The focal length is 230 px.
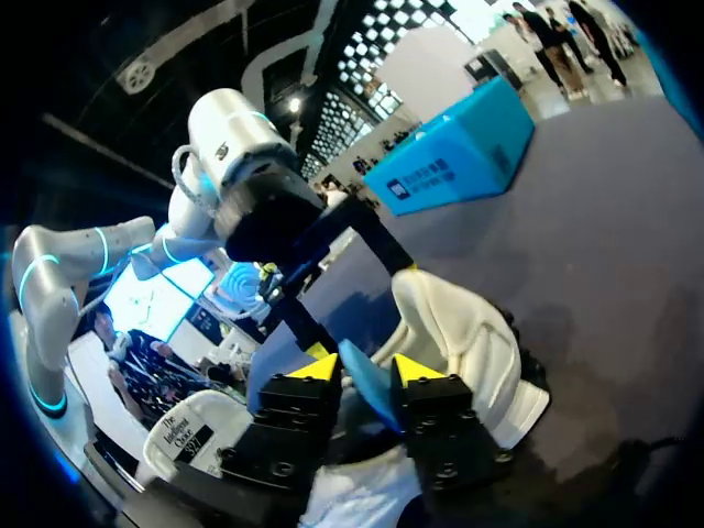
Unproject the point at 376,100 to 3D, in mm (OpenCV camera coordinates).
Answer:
(278, -5145, 5647)

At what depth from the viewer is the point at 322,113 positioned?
6375 mm

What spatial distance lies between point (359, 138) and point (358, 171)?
121.2 cm

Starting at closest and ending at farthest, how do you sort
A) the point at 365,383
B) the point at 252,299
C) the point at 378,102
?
the point at 365,383 → the point at 252,299 → the point at 378,102

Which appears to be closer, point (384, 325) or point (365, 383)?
point (365, 383)

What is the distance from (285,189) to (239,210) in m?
0.034

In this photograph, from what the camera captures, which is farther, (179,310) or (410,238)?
(179,310)

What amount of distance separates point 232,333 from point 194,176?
4.297m

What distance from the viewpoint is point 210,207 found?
0.225 m

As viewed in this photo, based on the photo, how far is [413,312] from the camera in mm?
117

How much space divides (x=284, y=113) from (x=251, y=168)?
764.3 centimetres

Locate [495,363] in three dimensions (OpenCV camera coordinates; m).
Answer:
(0.061, 0.045, 0.092)

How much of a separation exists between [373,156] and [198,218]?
7261mm

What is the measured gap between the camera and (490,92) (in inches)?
11.44

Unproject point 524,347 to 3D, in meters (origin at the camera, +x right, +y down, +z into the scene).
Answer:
(0.124, 0.061, 0.146)

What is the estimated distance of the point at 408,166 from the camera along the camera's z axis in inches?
16.71

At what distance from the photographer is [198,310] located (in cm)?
350.7

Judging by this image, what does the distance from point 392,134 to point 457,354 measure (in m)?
7.482

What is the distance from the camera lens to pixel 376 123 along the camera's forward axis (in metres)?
6.241

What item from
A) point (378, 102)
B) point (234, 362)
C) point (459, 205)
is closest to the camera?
point (459, 205)

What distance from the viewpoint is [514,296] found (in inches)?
7.36

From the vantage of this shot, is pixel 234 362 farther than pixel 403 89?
No

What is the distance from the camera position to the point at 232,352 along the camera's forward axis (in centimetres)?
345.1
